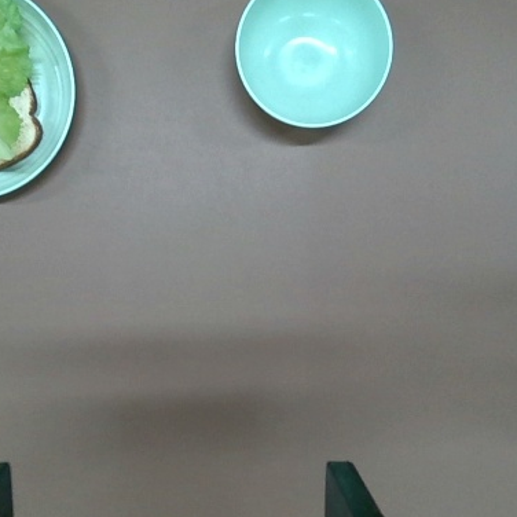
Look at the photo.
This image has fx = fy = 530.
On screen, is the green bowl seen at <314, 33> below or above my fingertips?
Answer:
above
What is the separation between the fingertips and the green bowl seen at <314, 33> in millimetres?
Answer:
448
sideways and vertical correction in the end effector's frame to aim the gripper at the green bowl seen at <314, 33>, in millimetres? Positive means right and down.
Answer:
112, -254
